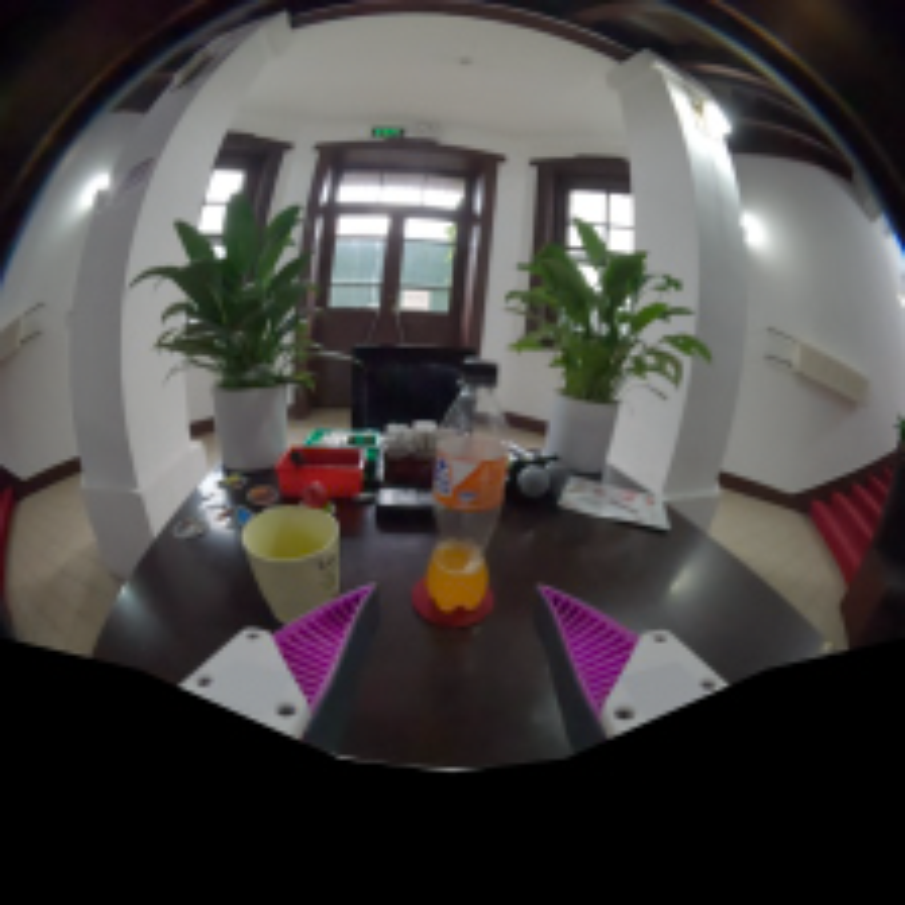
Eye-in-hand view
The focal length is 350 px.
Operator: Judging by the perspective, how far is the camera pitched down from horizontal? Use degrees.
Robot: 19
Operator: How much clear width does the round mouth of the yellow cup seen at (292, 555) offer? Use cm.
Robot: 8.3
